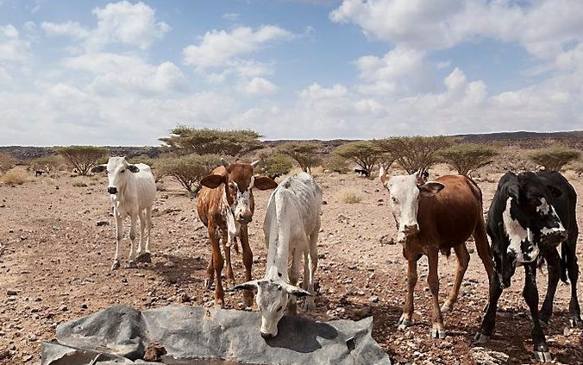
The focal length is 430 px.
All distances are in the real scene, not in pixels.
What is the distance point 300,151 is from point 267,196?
15906 mm

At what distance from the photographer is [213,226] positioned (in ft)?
21.8

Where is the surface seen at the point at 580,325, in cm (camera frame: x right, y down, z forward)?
(377, 186, 590)

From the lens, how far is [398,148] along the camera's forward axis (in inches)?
1176

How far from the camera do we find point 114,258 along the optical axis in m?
9.00

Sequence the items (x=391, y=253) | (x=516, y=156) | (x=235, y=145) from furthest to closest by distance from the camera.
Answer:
(x=516, y=156)
(x=235, y=145)
(x=391, y=253)

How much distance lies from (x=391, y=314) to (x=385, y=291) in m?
1.00

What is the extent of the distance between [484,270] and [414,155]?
70.4 ft

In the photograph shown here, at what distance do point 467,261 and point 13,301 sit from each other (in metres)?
6.90

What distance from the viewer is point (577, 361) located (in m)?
5.04

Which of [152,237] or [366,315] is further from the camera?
[152,237]

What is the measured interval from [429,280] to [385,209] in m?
9.10

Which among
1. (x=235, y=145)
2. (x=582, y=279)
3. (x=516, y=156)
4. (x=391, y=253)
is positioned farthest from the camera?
(x=516, y=156)

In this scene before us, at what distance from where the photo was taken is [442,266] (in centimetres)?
880

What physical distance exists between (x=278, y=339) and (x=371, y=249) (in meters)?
5.37

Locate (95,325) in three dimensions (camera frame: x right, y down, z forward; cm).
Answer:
(-229, 166, 496)

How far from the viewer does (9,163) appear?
35729 millimetres

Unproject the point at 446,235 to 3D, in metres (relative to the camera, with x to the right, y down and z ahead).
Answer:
(2.10, 0.72, 5.99)

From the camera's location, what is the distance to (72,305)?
6.51m

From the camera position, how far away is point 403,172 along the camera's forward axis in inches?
1463

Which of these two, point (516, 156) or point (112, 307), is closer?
point (112, 307)

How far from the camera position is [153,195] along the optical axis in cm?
983

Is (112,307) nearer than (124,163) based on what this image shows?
Yes
